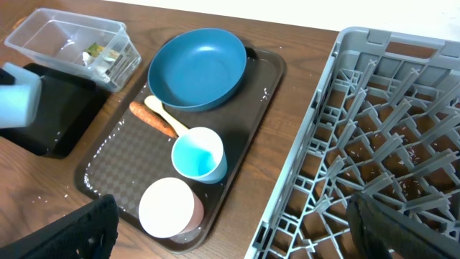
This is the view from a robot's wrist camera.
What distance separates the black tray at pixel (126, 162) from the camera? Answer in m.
0.449 m.
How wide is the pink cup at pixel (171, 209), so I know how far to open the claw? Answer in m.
0.081 m.
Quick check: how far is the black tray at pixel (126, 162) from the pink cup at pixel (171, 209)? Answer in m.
0.191 m.
